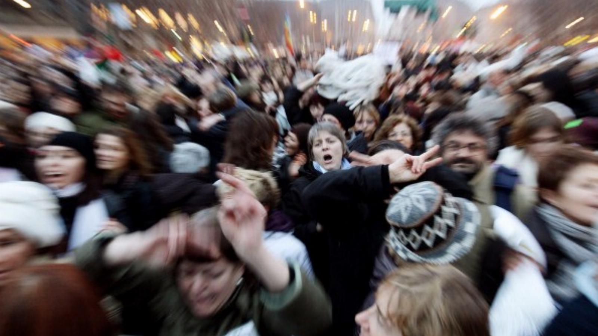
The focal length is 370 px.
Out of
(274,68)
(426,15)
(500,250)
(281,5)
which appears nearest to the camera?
(500,250)

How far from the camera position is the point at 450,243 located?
1.39 metres

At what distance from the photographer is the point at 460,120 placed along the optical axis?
2410 mm

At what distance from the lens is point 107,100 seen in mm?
3887

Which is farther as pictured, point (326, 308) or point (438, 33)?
point (438, 33)

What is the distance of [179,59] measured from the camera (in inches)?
692

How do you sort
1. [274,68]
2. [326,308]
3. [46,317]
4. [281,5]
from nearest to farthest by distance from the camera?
[46,317] → [326,308] → [274,68] → [281,5]

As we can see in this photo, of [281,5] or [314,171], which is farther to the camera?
[281,5]

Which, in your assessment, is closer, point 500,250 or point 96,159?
point 500,250

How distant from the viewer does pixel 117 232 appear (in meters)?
1.37

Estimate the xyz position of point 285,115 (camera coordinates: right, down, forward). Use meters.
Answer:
(-0.21, -0.81, 5.75)

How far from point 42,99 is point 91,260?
147 inches

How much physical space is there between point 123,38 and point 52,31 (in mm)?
2989

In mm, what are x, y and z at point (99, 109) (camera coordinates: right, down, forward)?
(-2162, -637, 4012)

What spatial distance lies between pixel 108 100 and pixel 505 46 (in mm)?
14228

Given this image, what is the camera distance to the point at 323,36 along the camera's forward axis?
1758 inches

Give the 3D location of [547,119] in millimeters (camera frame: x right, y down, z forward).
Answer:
(1729, -339, 2576)

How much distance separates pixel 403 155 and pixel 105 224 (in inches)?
60.9

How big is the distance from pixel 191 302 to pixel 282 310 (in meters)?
0.34

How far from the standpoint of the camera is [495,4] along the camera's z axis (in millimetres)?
26047

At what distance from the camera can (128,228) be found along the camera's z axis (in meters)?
2.10

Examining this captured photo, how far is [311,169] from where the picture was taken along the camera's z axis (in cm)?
271

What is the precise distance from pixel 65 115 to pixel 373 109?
3.44 m
